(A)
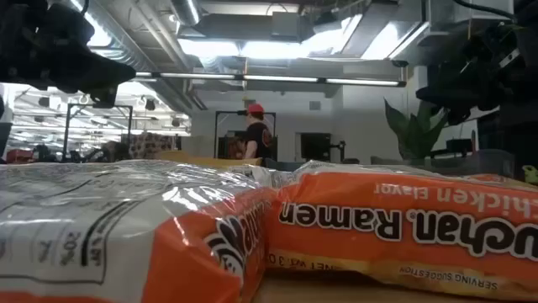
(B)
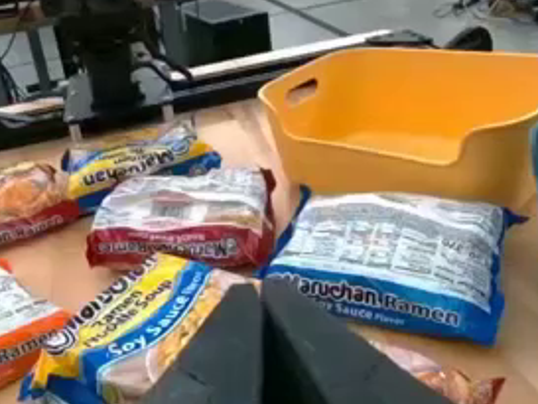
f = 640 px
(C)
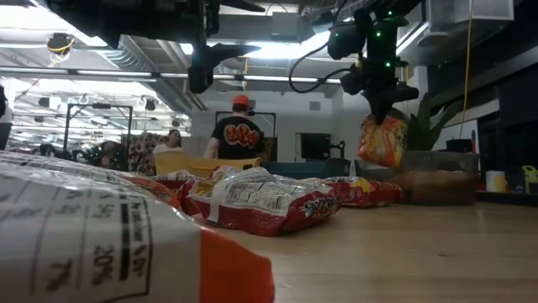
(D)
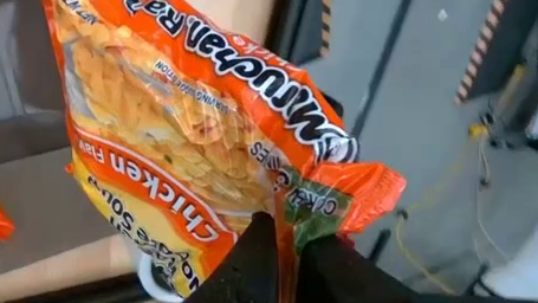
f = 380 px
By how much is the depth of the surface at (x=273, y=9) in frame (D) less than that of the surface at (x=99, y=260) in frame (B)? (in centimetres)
15.9cm
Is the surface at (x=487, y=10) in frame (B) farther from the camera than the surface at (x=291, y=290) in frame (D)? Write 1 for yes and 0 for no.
1
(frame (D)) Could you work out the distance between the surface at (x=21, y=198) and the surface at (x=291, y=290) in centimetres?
~22.1cm
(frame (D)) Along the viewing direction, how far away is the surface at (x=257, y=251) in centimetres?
~8.0cm
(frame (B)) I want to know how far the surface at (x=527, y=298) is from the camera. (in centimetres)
~37.3cm
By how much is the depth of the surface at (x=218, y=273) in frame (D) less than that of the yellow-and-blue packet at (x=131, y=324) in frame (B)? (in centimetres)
26.3cm
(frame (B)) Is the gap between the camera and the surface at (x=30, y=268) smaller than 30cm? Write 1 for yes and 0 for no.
0
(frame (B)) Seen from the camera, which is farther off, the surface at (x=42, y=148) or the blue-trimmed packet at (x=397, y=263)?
the surface at (x=42, y=148)
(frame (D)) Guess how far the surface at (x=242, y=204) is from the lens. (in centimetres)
~10.8cm
